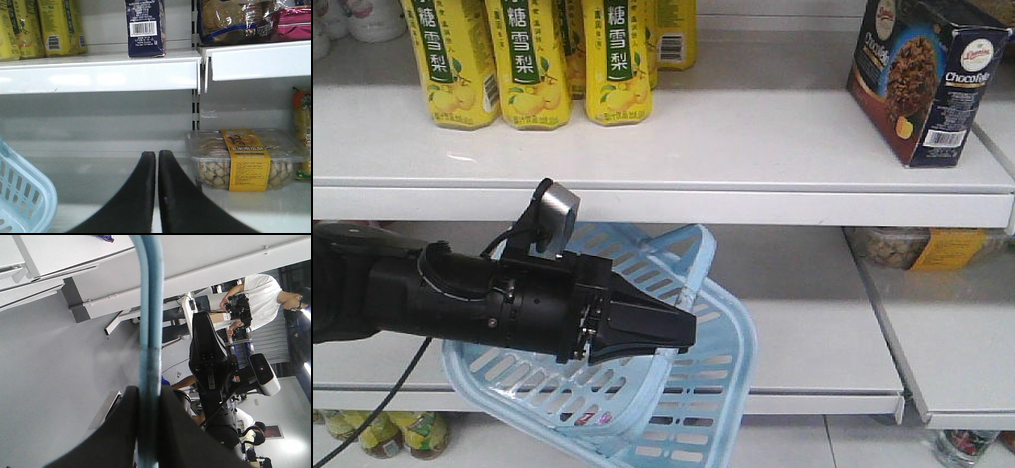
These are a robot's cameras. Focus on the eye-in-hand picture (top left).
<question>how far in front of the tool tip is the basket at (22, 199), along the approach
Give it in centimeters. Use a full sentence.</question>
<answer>Ignoring sideways offset, the basket at (22, 199) is ahead of the fingertips along the tool axis by 20.0 cm.</answer>
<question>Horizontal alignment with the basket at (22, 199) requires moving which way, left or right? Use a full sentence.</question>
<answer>In this image, the basket at (22, 199) sits on the gripper's left.</answer>
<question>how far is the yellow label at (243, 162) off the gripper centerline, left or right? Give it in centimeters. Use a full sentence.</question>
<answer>The side-to-side move that centers the gripper on the yellow label at (243, 162) is 17.5 cm to the right.</answer>
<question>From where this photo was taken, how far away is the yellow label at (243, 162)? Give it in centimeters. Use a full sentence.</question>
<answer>From the lens, the yellow label at (243, 162) is about 47.0 cm away.</answer>
